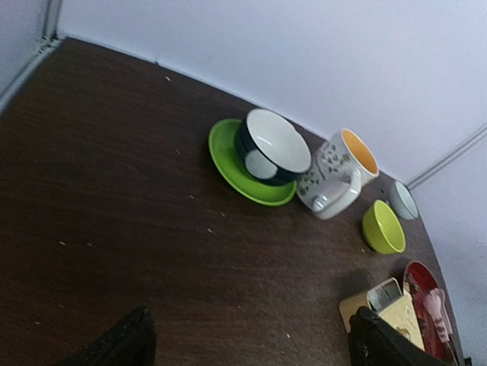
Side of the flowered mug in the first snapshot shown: right.
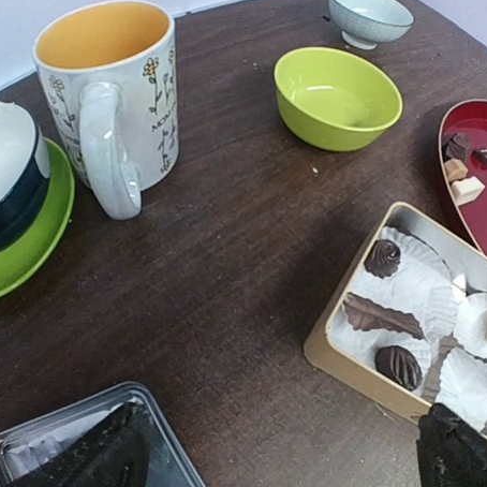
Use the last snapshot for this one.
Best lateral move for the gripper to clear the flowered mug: right.
